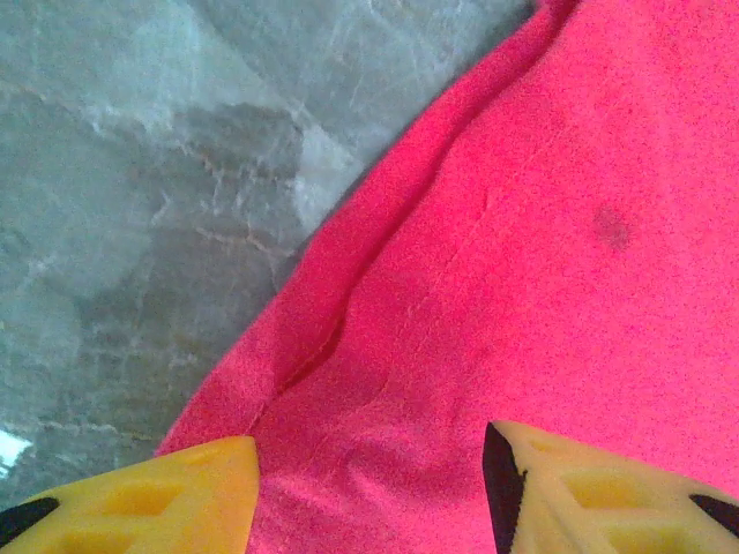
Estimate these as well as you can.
Let me know the depth of the spot at pixel (692, 186). Answer in a sentence.
=> Measured from the camera, the spot at pixel (692, 186) is 11.8 cm away.
How far is the spot at pixel (366, 283) to the spot at pixel (229, 436)? Answer in a sentence.
=> The segment joining the spot at pixel (366, 283) and the spot at pixel (229, 436) has a length of 4.3 cm.
What's the camera depth reading for the spot at pixel (561, 351)? Answer in a sentence.
=> From the viewpoint of this photo, the spot at pixel (561, 351) is 11.7 cm away.
